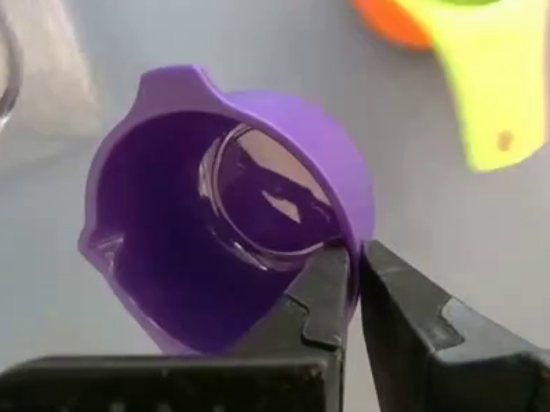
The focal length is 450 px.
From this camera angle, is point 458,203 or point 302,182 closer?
point 302,182

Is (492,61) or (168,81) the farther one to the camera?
(492,61)

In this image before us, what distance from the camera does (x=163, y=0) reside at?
23.8 centimetres

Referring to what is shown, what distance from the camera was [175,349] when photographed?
0.427 ft

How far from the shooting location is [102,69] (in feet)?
0.79

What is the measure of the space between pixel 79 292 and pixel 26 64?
0.402 feet

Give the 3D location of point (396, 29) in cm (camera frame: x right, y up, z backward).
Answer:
(5.9, 8.6, -21.2)

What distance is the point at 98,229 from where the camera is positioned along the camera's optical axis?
12.7 cm

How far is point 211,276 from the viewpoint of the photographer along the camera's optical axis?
0.480 feet

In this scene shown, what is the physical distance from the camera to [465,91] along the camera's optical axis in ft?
0.61

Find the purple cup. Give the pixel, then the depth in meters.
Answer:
(226, 223), 0.151 meters

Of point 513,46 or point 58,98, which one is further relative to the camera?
point 58,98

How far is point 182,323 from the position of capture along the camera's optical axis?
13.4 centimetres

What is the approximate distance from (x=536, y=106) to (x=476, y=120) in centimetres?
3.1

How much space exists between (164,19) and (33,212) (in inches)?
4.81

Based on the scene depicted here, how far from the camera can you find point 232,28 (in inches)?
9.27

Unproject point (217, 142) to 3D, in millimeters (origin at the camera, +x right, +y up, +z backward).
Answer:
(-18, 20, -143)

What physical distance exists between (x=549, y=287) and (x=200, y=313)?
190 mm
